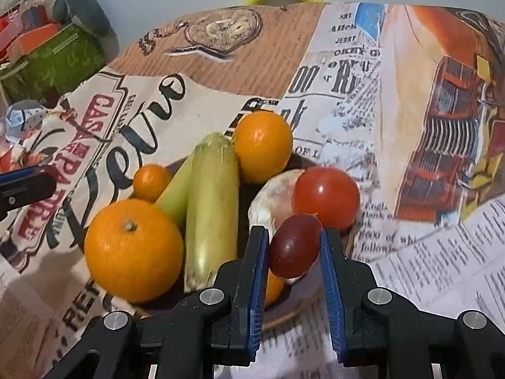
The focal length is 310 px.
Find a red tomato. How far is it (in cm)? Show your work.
Position in the image: (326, 192)
Edge pixels: (294, 189), (359, 205)
Size in pixels = sqrt((359 - 294)^2 + (205 - 189)^2) = 67 px
Physical size ≈ 4.7 cm
Distance from the camera = focal length * physical size / size in pixels = 310 * 4.7 / 67 = 21.7 cm
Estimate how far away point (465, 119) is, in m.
0.29
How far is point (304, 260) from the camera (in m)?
0.11
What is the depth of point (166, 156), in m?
0.33
